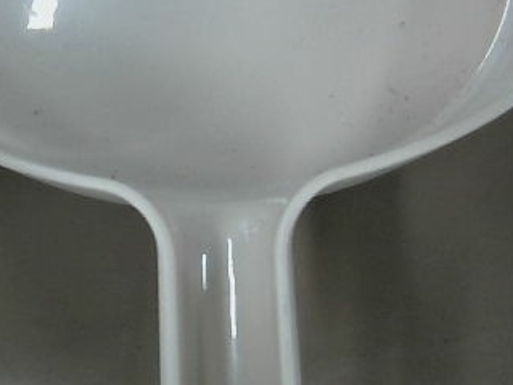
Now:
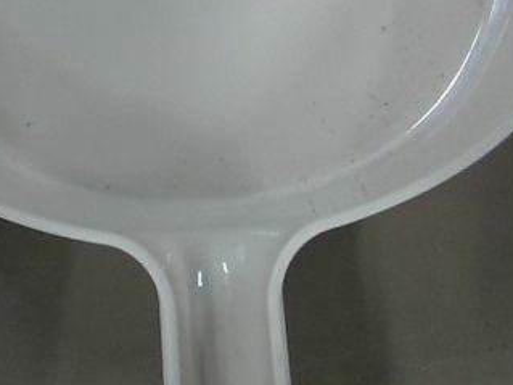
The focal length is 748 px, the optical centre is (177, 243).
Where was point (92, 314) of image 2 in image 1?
[81, 289]
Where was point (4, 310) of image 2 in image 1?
out of view
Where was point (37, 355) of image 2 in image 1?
[28, 323]
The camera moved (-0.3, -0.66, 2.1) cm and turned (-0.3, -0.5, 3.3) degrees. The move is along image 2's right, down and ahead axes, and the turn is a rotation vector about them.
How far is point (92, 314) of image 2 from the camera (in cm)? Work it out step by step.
In image 1: (81, 289)
Lens distortion: small
Corrected for the turn = (81, 289) rotated by (0.3, 0.5, -3.3) degrees = (90, 290)
Shift in y = 290 - 314 = -24 px
Pixels from centre = 290 - 243 = 47 px
Depth = (focal length * move down - pixels from centre * move ahead) / shift = (748 * (-0.66) - 47 * 2.1) / (-24) = (-493.68 - 98.7) / (-24) = -592.38 / (-24) = 24.7 cm
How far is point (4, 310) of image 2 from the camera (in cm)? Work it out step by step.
In image 1: out of view, so can't triangulate
Depth ~ 24.7 cm
